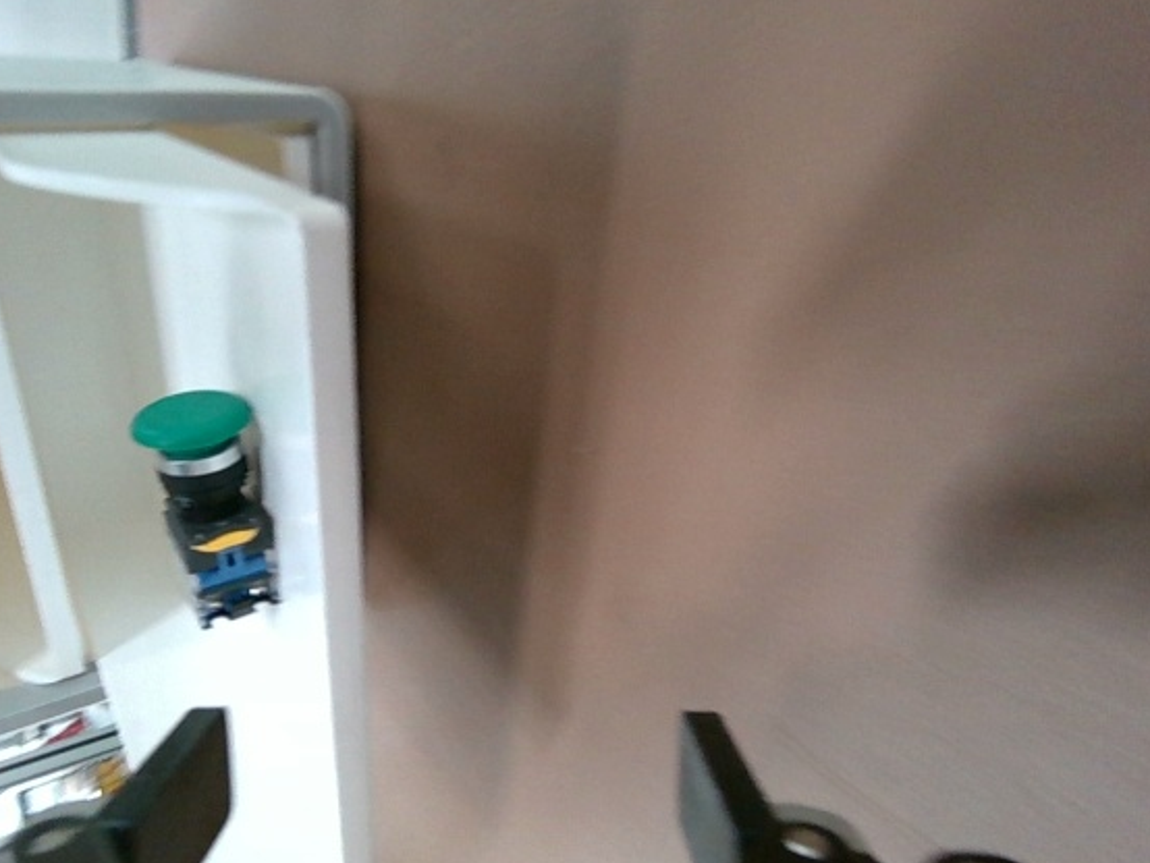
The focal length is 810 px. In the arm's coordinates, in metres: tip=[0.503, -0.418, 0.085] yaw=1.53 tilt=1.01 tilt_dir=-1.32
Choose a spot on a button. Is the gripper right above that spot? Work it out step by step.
Button: pixel (204, 509)
Spot straight below the gripper: (756, 623)
Offset right in the image ~ -0.169 m
Offset up in the image ~ 0.000 m
Image right, in the arm's axes = (cos(yaw), sin(yaw)) = (cos(1.53), sin(1.53)) = (0.041, 0.999)
Image up, in the arm's axes = (-sin(yaw), cos(yaw)) = (-0.999, 0.041)
Move = offset right * image right + offset up * image up = -0.169 * (0.041, 0.999) + 0.000 * (-0.999, 0.041) = (-0.007, -0.169) m
Target = tip + move = (0.503, -0.418) + (-0.007, -0.169) = (0.496, -0.587) m
Length of the move = sqrt((-0.007)**2 + (-0.169)**2) = 0.169 m
Lined up (within 0.02 m)? 0.169 >= 0.02, so no
